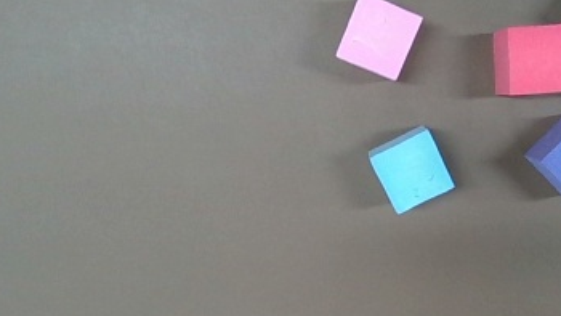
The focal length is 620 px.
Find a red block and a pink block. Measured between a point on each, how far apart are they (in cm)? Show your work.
Red block: pixel (534, 55), depth ~ 56.5 cm
Pink block: pixel (380, 31), depth ~ 56.1 cm
Offset across the image ~ 14.2 cm
Depth offset = 56.5 - 56.1 = 0.4 cm
Total distance = sqrt(offset across the image**2 + depth offset**2) = sqrt(14.2**2 + 0.4**2) = 14.2 cm
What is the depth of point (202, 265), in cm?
64.9
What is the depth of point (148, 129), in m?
0.63
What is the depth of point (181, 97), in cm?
62.5
